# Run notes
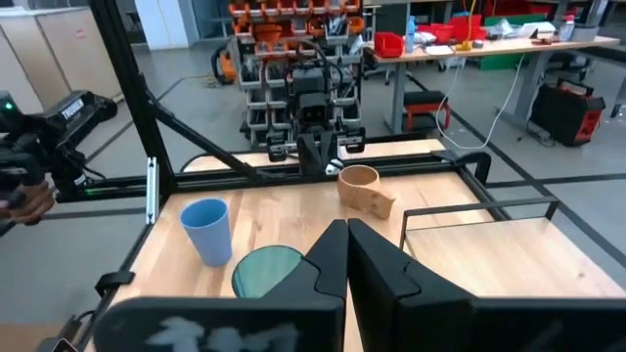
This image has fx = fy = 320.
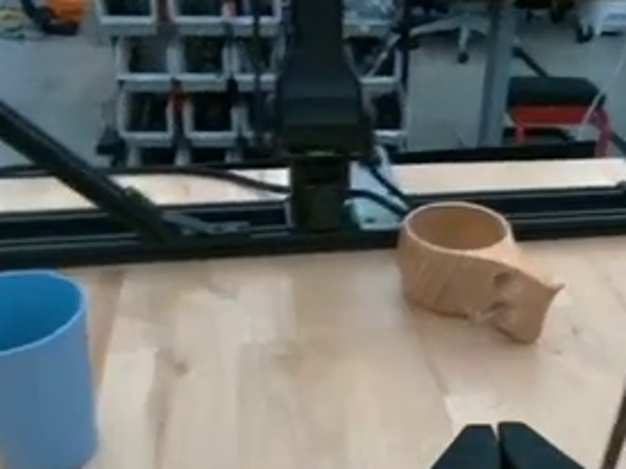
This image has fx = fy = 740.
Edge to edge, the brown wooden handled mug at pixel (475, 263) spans 5 inches.
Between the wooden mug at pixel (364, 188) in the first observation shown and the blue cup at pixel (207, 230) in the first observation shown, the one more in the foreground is the blue cup.
